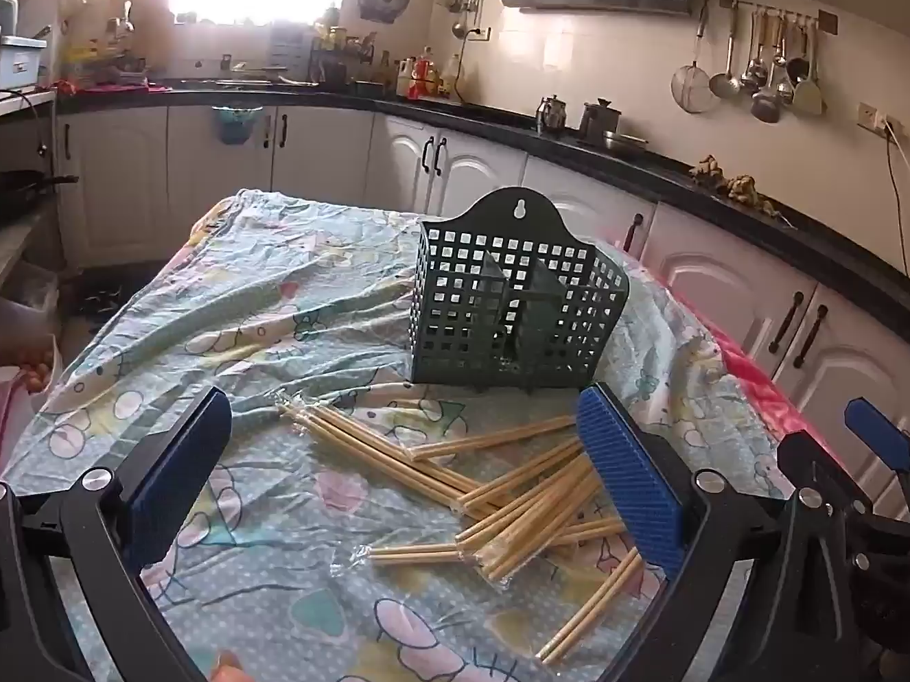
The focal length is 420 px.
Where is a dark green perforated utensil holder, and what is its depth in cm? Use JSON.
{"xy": [513, 309], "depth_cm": 33.5}
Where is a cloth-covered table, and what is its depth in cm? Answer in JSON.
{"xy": [274, 315], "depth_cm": 40.8}
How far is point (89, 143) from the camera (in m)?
1.11
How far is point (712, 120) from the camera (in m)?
0.99
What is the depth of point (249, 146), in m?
1.44
